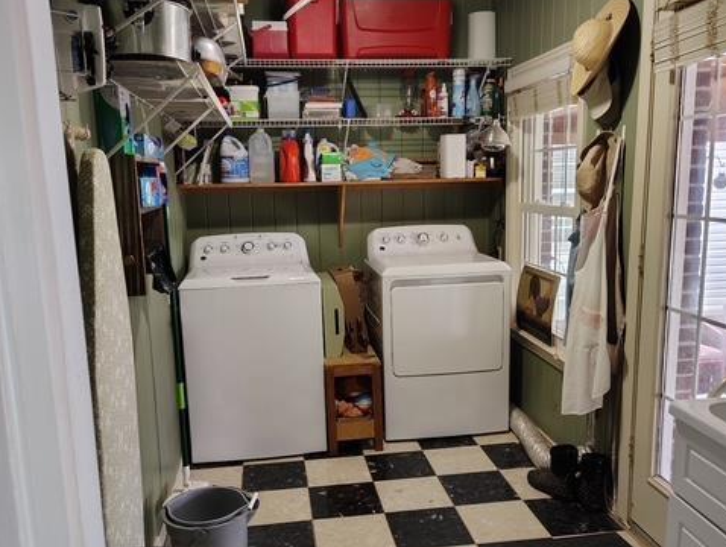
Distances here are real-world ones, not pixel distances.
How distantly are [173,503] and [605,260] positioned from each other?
1798 mm

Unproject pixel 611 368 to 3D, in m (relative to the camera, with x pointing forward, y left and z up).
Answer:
(2.51, -0.97, -0.37)

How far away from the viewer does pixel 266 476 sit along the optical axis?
9.94 feet

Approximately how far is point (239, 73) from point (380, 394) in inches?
75.0

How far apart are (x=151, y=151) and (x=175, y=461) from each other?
1.41m

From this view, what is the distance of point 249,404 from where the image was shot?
10.3ft

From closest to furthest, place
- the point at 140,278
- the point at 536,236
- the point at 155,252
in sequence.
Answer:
the point at 140,278 < the point at 155,252 < the point at 536,236

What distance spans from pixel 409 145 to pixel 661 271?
6.47ft

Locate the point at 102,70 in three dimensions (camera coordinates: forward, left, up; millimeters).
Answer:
(1329, 530, 411)

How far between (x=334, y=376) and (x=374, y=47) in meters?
1.77

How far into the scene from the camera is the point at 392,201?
3.96 metres

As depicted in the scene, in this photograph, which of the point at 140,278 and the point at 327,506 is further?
the point at 327,506

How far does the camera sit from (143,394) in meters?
2.19

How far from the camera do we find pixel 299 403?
3.19 meters

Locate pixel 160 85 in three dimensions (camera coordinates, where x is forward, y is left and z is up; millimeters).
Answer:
(1910, 594, 547)

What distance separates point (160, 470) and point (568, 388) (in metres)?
1.65

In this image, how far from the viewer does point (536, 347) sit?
3.30 meters

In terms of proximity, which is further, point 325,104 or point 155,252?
point 325,104

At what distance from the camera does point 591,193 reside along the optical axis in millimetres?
2555

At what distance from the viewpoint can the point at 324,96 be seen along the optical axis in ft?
12.1

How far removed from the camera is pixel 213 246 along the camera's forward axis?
11.8 ft

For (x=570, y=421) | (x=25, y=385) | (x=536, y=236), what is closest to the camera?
(x=25, y=385)

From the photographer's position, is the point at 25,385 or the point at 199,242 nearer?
the point at 25,385
